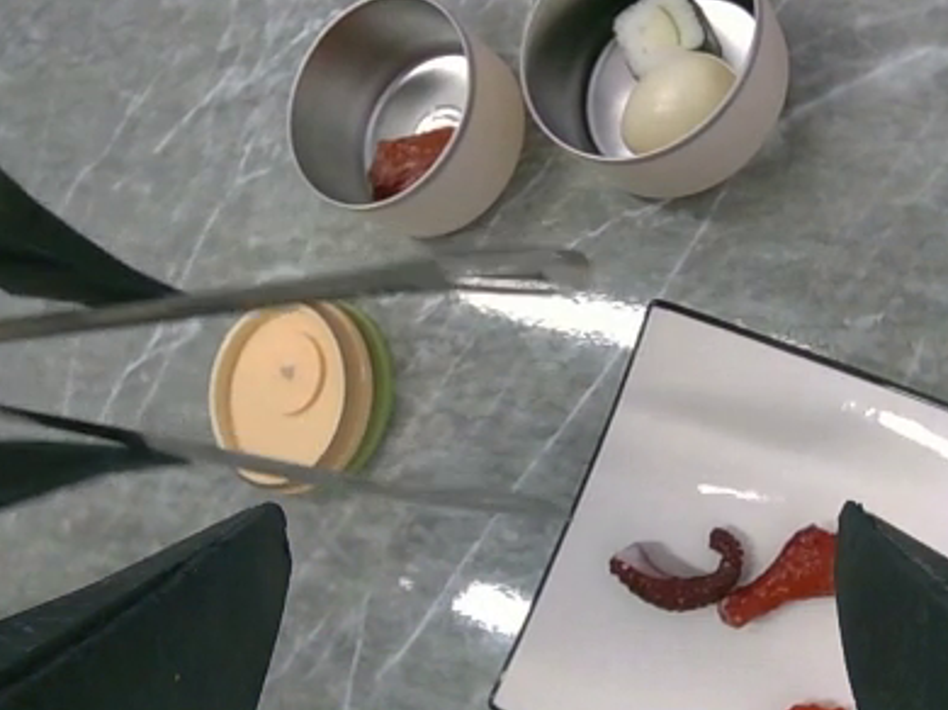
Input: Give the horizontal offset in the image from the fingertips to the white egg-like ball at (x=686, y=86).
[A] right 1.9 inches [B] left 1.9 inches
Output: [A] right 1.9 inches
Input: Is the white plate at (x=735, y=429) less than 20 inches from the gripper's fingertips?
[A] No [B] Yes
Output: [B] Yes
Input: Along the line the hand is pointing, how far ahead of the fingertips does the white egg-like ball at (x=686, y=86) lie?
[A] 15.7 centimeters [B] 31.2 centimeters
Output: [B] 31.2 centimeters
